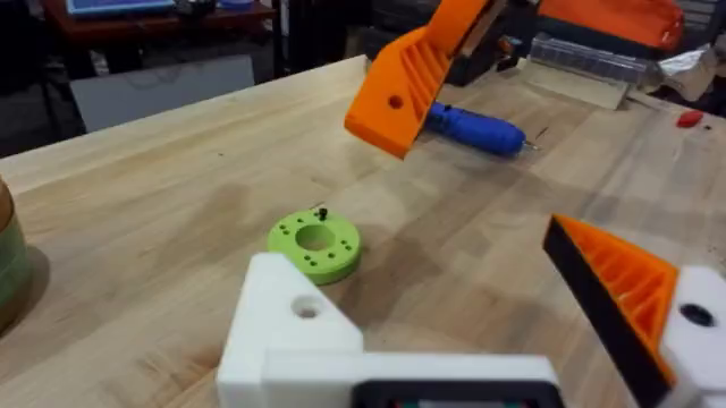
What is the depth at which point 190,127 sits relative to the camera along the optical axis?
1.920ft

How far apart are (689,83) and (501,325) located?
1.46 m

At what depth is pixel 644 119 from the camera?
0.73 metres

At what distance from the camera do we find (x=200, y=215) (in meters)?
0.44

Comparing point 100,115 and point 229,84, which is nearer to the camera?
point 100,115

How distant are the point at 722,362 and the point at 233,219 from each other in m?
0.41

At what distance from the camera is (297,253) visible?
376 millimetres

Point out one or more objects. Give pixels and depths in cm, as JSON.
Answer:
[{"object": "bare white holder", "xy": [289, 323], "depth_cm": 12.9}]

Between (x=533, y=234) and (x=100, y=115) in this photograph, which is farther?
(x=100, y=115)

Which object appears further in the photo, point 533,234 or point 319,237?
point 533,234

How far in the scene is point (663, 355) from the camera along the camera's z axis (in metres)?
0.11

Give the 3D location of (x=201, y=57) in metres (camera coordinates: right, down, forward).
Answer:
(-0.588, -0.561, 1.535)

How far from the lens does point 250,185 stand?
0.49 m

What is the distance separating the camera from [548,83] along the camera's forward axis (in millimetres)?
803

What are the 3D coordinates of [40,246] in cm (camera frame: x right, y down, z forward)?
(-29.9, 3.6, 38.6)

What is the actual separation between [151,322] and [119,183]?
0.705 ft

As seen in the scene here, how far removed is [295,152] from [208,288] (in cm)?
24.5

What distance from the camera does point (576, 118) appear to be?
0.71m
